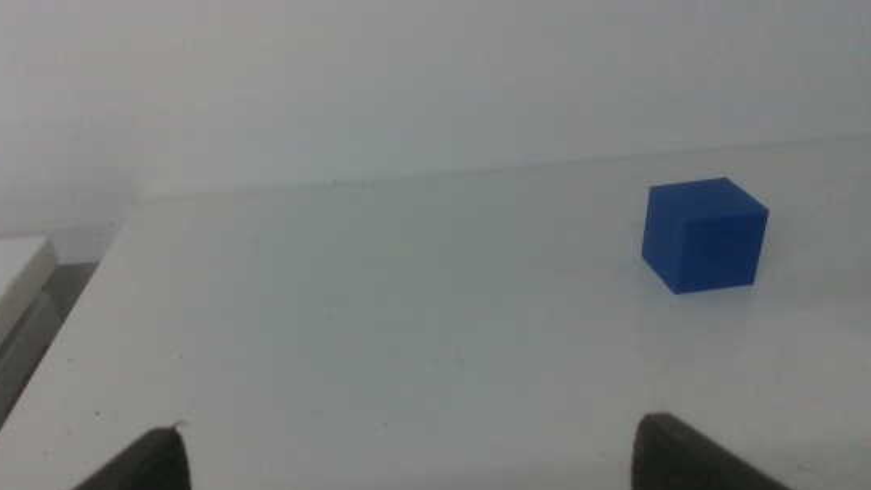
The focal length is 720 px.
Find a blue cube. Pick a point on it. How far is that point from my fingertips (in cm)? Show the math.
Where the fingertips would meet: pixel (411, 477), depth ≈ 11.9 cm
Blue cube: pixel (705, 216), depth ≈ 41.0 cm
Forward = object depth - fingertip depth = 41.0 - 11.9 = 29.1 cm
Right of the fingertips ≈ 17.5 cm
Down from the fingertips ≈ -7.1 cm
Total distance = √(forward² + right² + down²) = √(29.1² + 17.5² + (-7.1)²) = 34.7 cm
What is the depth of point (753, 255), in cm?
42.5
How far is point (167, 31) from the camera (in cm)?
54.2
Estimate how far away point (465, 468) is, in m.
0.33
